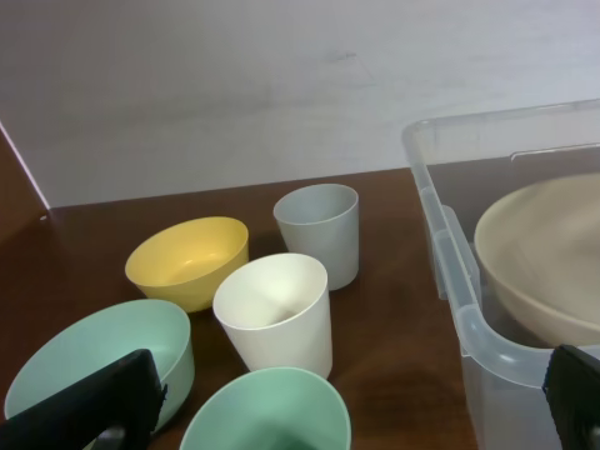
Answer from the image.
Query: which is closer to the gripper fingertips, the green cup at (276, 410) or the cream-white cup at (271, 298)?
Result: The green cup
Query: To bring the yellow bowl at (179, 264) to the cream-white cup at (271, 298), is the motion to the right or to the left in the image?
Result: Right
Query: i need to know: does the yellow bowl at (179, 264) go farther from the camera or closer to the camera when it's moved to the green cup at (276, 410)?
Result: Closer
